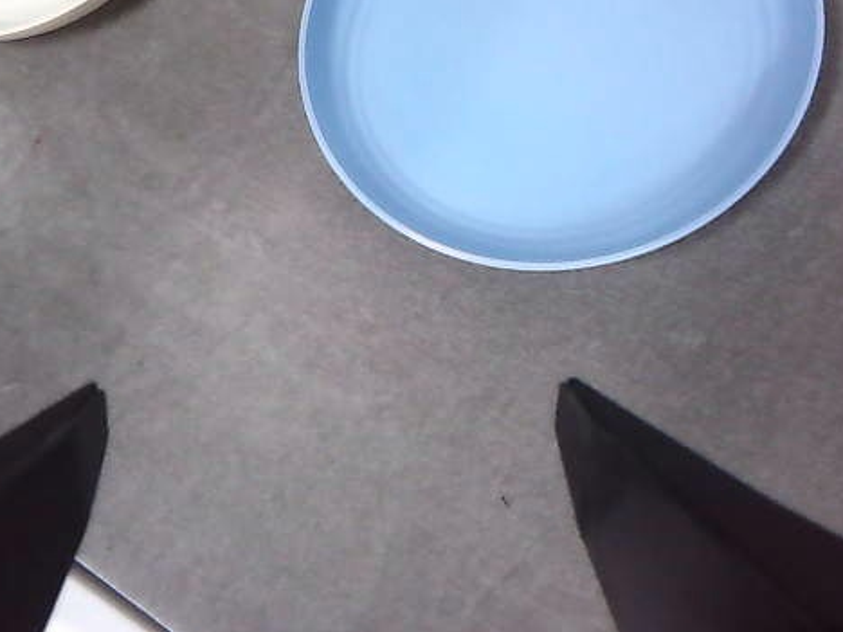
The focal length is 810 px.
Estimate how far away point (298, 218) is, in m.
0.353
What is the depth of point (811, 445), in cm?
28.1
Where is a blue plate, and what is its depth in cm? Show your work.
Position in the image: (562, 26)
Opposite edges: (301, 39), (822, 39)
Size in pixels = 822 - 301 = 521 px
Real size: about 19.8 cm
Distance = focal length * real size / size in pixels = 810 * 19.8 / 521 = 30.8 cm
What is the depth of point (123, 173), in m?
0.382
